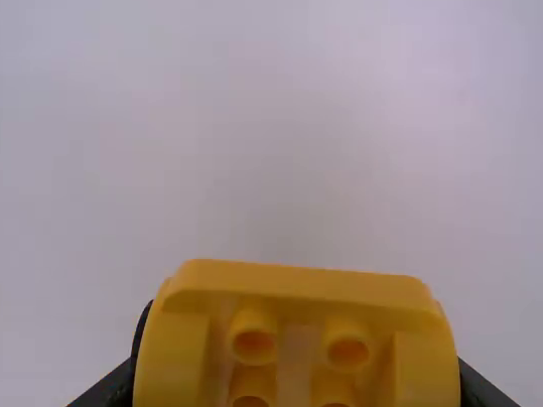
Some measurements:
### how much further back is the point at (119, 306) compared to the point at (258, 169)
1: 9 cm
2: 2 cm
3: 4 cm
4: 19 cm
3

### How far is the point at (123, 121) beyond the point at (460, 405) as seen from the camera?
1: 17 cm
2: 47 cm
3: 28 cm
1

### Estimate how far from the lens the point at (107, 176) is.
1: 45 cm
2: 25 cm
2

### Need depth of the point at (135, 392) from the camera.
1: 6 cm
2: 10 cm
1

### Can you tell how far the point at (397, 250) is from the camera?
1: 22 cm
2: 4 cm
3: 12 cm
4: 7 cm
1

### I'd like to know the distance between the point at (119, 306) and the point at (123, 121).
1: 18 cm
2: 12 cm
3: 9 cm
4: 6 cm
2

